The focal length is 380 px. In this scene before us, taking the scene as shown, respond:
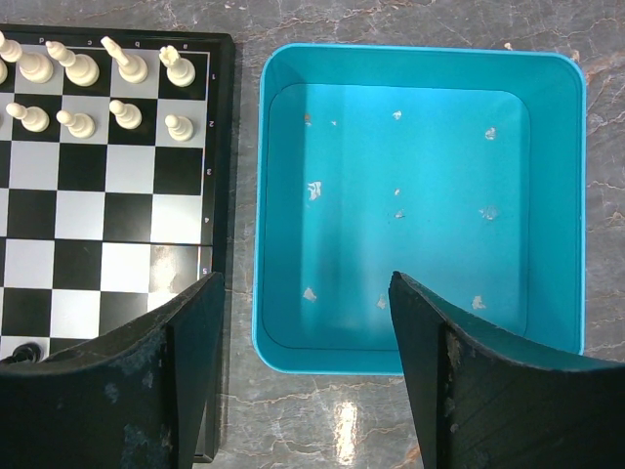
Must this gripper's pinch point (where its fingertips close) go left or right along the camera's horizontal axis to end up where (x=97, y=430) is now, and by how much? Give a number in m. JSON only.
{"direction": "left", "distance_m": 0.032}

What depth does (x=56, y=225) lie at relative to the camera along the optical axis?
24.7 centimetres

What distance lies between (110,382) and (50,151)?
24.2cm

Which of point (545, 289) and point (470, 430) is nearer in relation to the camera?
point (470, 430)

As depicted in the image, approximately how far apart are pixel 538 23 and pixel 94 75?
308 mm

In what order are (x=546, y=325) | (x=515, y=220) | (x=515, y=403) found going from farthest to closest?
(x=515, y=220) → (x=546, y=325) → (x=515, y=403)

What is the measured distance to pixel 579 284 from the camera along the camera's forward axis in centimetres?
20.9

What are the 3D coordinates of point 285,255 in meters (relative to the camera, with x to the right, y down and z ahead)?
(-0.017, 0.014, 0.262)

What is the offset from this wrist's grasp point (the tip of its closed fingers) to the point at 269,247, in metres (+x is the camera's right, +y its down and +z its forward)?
(-0.026, -0.010, 0.112)

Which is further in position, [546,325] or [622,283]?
[622,283]

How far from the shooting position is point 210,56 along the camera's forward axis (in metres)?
0.251

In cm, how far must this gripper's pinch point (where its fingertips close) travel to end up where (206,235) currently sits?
12.0

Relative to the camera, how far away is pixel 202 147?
250 millimetres

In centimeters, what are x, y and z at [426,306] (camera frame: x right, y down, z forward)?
(3.2, 2.0, 10.7)

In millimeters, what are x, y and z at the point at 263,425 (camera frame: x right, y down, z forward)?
(-33, 131, 262)

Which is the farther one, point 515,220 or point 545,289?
point 515,220

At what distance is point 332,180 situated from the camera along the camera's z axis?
26.4 centimetres

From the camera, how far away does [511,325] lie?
262 mm

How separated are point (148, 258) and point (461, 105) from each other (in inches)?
9.32

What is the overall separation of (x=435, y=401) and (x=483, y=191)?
0.202 m

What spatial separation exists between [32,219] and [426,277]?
0.869ft

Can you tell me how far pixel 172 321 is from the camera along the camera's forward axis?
0.097 meters

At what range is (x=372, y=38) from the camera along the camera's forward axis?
0.269 metres

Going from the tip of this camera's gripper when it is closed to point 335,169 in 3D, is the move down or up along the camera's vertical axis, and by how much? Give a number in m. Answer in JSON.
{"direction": "up", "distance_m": 0.063}

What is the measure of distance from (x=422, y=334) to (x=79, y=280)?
9.01 inches

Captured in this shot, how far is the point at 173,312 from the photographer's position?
10.3 cm

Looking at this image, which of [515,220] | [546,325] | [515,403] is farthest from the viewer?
[515,220]
